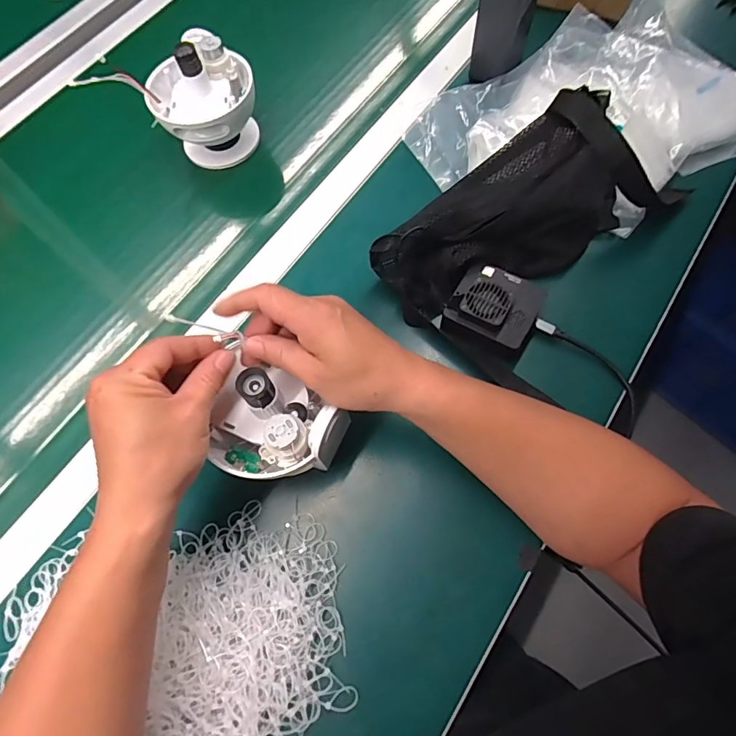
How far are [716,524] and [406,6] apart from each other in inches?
27.14

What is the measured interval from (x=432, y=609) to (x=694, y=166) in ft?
1.657

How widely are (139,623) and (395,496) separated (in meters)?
0.208

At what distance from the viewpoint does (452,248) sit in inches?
16.60

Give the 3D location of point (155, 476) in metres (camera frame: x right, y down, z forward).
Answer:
(-0.126, 0.064, 0.271)

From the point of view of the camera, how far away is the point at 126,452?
0.265 meters

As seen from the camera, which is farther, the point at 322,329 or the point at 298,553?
the point at 298,553

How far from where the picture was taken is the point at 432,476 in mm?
398

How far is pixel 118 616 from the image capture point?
0.255 metres

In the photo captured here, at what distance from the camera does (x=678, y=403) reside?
3.497 ft

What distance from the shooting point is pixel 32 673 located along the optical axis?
0.239 m

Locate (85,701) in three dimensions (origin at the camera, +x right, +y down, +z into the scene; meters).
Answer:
(-0.149, 0.176, 0.242)

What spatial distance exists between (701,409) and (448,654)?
0.972 meters

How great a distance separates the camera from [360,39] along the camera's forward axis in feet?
1.975

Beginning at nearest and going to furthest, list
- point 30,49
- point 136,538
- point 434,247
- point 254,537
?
point 136,538 → point 254,537 → point 434,247 → point 30,49

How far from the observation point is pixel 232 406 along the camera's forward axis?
1.186 ft

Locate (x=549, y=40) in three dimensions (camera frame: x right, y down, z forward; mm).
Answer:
(209, -377, 526)

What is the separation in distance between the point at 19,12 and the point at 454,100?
84.9cm

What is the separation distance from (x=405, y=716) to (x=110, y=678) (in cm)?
21.1

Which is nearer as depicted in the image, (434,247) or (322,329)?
(322,329)

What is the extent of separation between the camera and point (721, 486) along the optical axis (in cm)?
115.2

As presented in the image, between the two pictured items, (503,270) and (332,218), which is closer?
(503,270)

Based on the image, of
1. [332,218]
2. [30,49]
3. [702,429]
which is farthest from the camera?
[702,429]
